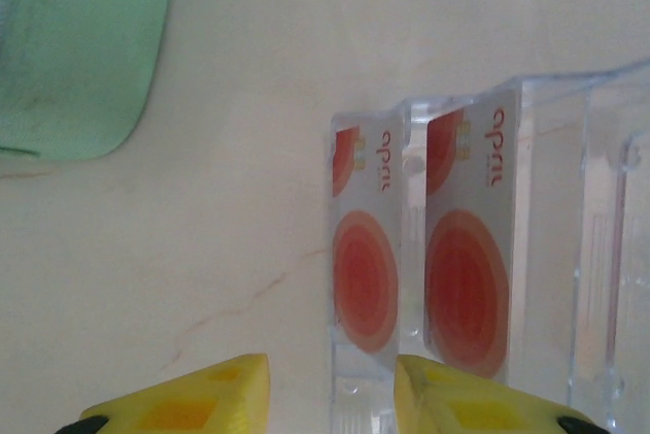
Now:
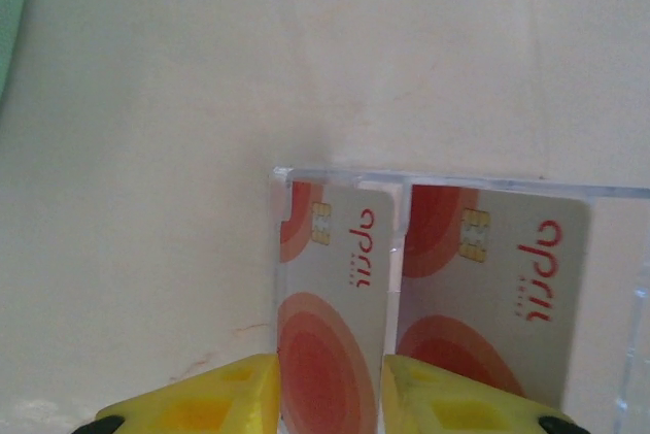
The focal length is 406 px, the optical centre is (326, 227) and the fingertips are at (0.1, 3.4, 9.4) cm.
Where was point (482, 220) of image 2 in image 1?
[466, 128]
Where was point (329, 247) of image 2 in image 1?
[364, 170]
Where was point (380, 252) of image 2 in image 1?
[395, 158]
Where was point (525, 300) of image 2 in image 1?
[490, 171]
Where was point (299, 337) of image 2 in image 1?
[349, 248]
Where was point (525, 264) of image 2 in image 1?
[489, 146]
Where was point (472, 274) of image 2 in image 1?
[464, 169]
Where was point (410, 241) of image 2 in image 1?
[430, 163]
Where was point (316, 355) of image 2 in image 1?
[360, 256]
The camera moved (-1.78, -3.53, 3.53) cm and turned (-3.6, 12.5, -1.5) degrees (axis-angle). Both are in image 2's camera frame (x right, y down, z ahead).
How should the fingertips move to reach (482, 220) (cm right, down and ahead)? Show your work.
Same point in image 1: (466, 128)
Lens distortion: small
With the camera's turn undone = (466, 128) rotated by (3.6, -12.5, 1.5) degrees = (377, 109)
Shift in y = 109 − 220 = -111 px
Pixels from centre = 109 − 227 = -118 px
Depth = (focal length × move down − pixels from centre × move ahead) / shift = (406 × (-3.53) − (-118) × 3.53) / (-111) = (-1433.18 − (-416.54)) / (-111) = -1016.64 / (-111) = 9.2 cm
Right of the camera = (x − centre x) × depth / focal length = (482 − 326) × 9.2 / 406 = 3.5 cm
Down from the camera = (y − centre y) × depth / focal length = (220 − 227) × 9.2 / 406 = -0.2 cm
From the fingertips = (right, down, depth) − fingertips = (3.5, -0.2, 9.2) − (0.1, 3.4, 9.4) = (3.4, -3.6, -0.2) cm
Between the fingers? no
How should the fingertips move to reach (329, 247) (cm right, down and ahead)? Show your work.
Same point in image 1: (364, 170)
Lens distortion: small
With the camera's turn undone = (364, 170) rotated by (3.6, -12.5, 1.5) degrees = (277, 143)
Shift in y = 143 − 247 = -104 px
Pixels from centre = 143 − 227 = -84 px
Depth = (focal length × move down − pixels from centre × move ahead) / shift = (406 × (-3.53) − (-84) × 3.53) / (-104) = (-1433.18 − (-296.52)) / (-104) = -1136.66 / (-104) = 10.9 cm
Right of the camera = (x − centre x) × depth / focal length = (329 − 326) × 10.9 / 406 = 0.1 cm
Down from the camera = (y − centre y) × depth / focal length = (247 − 227) × 10.9 / 406 = 0.5 cm
From the fingertips = (right, down, depth) − fingertips = (0.1, 0.5, 10.9) − (0.1, 3.4, 9.4) = (0.0, -2.9, 1.5) cm
Between the fingers? no
